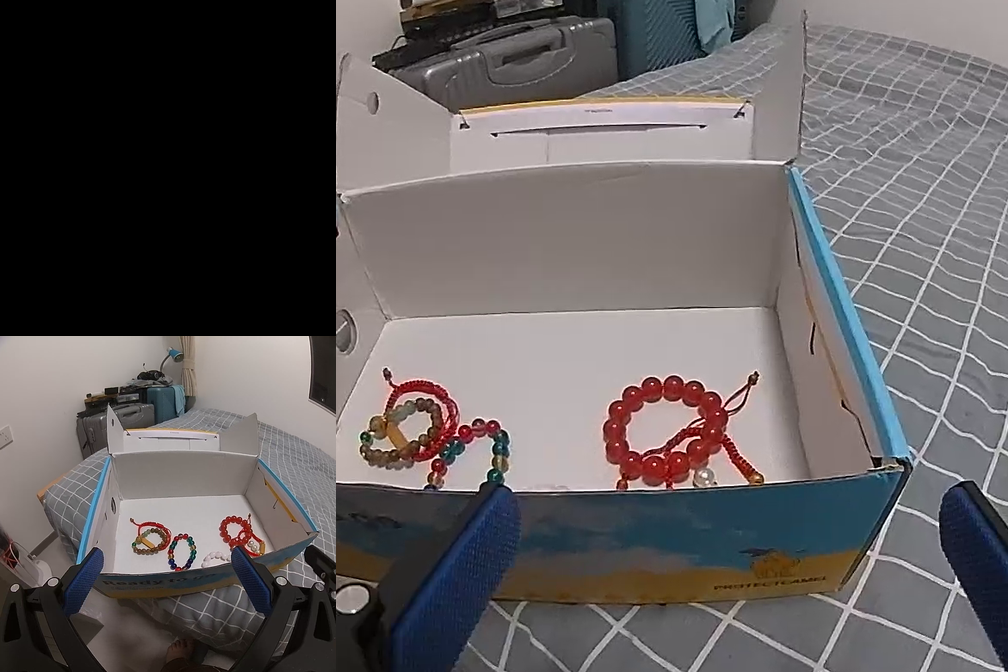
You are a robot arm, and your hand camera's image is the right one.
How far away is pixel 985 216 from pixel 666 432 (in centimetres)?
48.4

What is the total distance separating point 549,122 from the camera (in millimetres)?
548

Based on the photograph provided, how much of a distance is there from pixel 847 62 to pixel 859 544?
3.490 ft

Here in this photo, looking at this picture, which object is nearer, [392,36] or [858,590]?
[858,590]

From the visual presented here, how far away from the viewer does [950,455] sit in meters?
0.296

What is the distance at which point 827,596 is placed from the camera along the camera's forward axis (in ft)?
0.779

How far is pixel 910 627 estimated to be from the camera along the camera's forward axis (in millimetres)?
216

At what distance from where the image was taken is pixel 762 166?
0.331 meters

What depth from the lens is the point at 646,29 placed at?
99.7cm

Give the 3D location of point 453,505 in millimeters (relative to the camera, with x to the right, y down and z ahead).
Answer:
(-82, 61, 177)

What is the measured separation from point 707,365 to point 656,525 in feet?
0.626

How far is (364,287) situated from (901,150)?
0.701 meters

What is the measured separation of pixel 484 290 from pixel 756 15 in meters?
1.271

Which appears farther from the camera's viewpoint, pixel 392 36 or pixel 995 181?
pixel 392 36

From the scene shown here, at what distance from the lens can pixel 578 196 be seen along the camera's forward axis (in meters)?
0.347

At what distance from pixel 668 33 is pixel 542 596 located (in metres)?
1.138

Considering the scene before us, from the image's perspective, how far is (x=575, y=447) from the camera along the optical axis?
0.317 m

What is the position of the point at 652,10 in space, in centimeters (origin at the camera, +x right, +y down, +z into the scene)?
(-6.1, -69.3, 98.1)

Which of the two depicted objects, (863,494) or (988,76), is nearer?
(863,494)

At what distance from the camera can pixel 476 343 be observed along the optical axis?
0.390 meters

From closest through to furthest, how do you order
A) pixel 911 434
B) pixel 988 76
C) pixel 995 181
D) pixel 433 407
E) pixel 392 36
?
pixel 911 434 < pixel 433 407 < pixel 995 181 < pixel 392 36 < pixel 988 76

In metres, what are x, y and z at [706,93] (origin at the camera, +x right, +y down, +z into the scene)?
(0.052, -0.428, 0.869)

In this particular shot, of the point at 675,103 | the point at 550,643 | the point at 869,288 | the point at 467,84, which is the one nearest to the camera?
the point at 550,643
